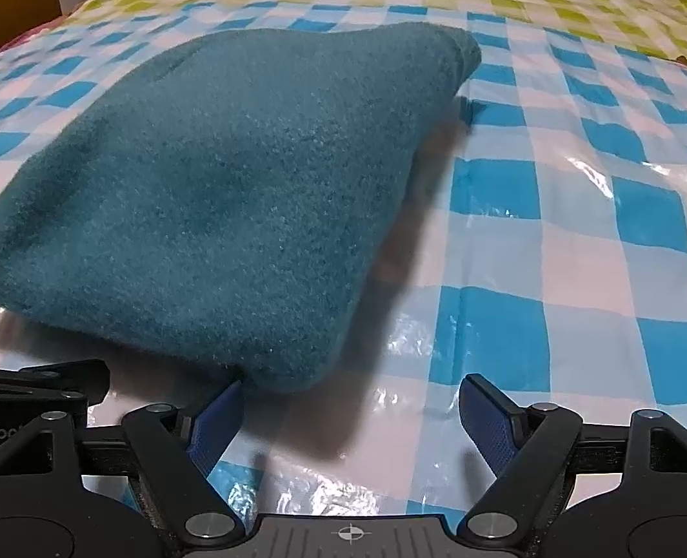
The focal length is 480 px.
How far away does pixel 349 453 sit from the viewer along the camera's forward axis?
7.27 inches

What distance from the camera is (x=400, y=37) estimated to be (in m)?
0.277

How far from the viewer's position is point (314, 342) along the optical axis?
159 millimetres

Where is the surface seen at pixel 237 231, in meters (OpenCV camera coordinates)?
(-0.042, -0.019, 0.188)

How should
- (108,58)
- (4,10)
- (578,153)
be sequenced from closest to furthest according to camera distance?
(578,153)
(108,58)
(4,10)

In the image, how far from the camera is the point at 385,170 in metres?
0.208

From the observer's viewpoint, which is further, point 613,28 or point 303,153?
point 613,28

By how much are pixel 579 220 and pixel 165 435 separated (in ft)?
0.883

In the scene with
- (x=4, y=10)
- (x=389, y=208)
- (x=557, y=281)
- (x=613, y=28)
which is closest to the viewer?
(x=389, y=208)

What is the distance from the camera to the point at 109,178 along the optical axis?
0.222 meters

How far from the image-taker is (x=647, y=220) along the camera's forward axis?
269 millimetres

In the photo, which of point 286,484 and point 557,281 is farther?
point 557,281

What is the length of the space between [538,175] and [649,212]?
3.22 inches

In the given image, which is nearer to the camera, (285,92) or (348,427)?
(348,427)

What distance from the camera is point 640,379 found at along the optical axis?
0.644 feet

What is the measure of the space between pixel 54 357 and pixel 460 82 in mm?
300

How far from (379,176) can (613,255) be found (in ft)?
0.510

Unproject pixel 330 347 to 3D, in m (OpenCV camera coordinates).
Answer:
(-0.004, 0.023, 0.164)

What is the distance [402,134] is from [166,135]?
4.63 inches

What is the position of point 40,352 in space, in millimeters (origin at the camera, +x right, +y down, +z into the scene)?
(-164, 41, 222)

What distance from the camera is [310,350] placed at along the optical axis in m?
0.158

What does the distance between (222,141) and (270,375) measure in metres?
0.109

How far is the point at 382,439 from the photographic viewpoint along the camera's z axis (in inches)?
7.44
